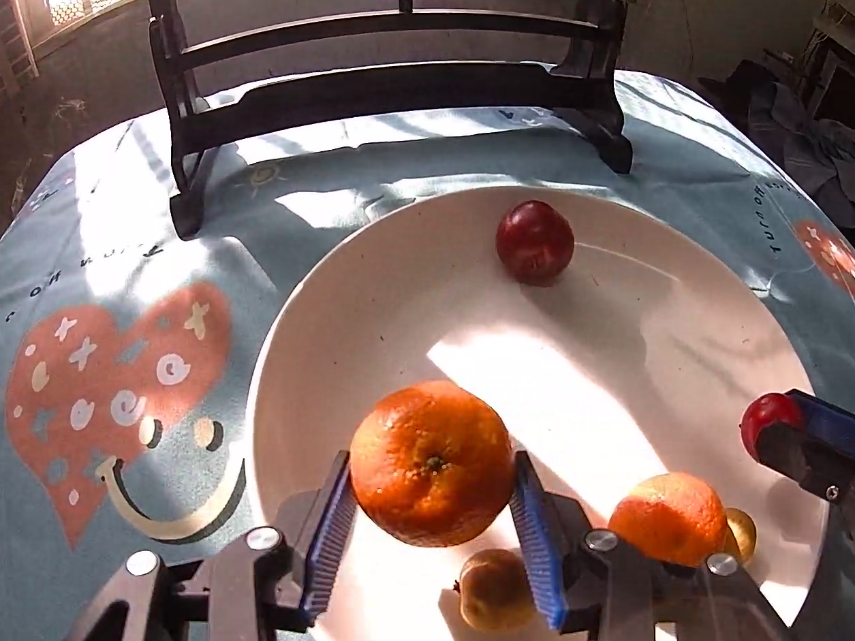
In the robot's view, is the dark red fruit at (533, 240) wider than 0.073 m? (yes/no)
no
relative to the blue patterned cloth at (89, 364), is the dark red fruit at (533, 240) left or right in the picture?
right
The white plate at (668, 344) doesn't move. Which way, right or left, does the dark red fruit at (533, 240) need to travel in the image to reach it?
right
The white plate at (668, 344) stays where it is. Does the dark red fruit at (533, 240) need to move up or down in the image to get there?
down
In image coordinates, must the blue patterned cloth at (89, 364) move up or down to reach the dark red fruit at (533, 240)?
up
